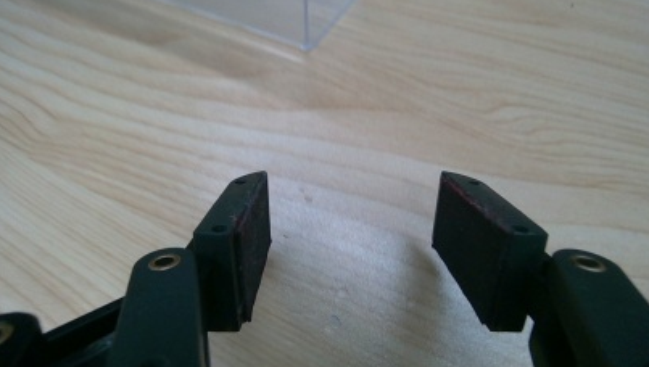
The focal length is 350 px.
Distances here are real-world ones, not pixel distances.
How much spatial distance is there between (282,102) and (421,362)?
4.30 inches

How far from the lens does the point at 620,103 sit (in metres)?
0.153

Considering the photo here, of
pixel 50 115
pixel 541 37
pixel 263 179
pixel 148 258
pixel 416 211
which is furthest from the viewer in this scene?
pixel 541 37

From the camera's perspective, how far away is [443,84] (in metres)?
0.158

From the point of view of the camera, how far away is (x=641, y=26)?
7.20 inches

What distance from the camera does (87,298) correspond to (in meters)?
0.105

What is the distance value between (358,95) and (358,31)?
0.150 feet

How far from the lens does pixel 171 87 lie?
0.500ft

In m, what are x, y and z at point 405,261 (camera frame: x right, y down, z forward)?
(0.026, 0.025, 0.113)

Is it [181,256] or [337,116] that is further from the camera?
[337,116]

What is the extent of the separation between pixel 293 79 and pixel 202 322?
0.125 meters

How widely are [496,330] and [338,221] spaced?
0.059 metres

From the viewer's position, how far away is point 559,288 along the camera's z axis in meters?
0.061

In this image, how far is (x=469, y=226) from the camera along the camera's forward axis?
0.267 ft

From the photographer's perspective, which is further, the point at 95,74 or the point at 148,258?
the point at 95,74

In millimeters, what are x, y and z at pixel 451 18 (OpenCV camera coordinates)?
(67, -87, 184)

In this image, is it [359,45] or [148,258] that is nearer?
[148,258]

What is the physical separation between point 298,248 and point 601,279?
79 millimetres

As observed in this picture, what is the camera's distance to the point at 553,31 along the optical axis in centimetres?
18.0

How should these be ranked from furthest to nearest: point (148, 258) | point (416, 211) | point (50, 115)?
1. point (50, 115)
2. point (416, 211)
3. point (148, 258)

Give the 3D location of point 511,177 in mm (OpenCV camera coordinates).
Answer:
(70, -2, 131)

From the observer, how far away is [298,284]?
0.356 ft
